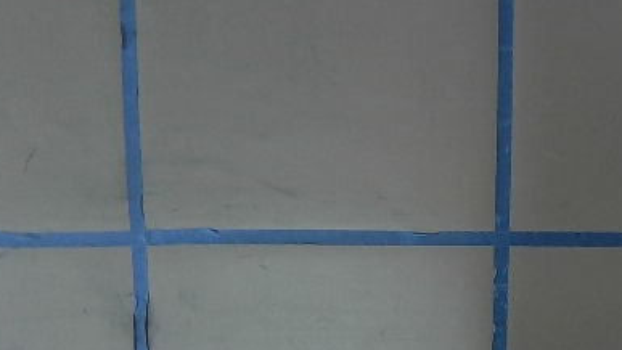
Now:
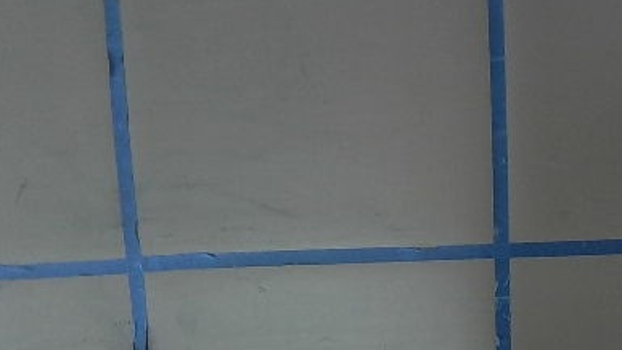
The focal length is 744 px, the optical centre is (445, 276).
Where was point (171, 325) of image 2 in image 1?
[171, 299]
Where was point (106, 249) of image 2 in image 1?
[111, 221]
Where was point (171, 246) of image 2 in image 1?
[174, 221]
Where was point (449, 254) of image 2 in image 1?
[449, 240]
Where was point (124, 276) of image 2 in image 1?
[127, 249]
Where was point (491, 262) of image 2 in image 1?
[490, 249]
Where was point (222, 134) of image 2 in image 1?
[230, 111]
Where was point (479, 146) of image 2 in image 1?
[484, 135]
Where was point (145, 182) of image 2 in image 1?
[152, 156]
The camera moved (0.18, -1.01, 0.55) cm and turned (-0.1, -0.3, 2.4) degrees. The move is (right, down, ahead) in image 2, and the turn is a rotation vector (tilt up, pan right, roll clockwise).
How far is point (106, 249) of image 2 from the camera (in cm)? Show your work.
In image 1: (111, 221)
Lens distortion: small
With the camera's turn undone = (111, 221) rotated by (0.1, 0.3, -2.4) degrees = (114, 234)
Shift in y = 234 - 249 = -15 px
Pixels from centre = 234 - 276 = -42 px
Depth = (focal length * move down - pixels from centre * move ahead) / shift = (744 * (-1.01) - (-42) * 0.55) / (-15) = (-751.44 - (-23.1)) / (-15) = -728.34 / (-15) = 48.6 cm
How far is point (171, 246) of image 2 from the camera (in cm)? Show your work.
In image 1: (174, 221)
Lens distortion: small
With the camera's turn undone = (174, 221) rotated by (0.1, 0.3, -2.4) degrees = (176, 231)
Shift in y = 231 - 246 = -15 px
Pixels from centre = 231 - 276 = -45 px
Depth = (focal length * move down - pixels from centre * move ahead) / shift = (744 * (-1.01) - (-45) * 0.55) / (-15) = (-751.44 - (-24.75)) / (-15) = -726.69 / (-15) = 48.4 cm
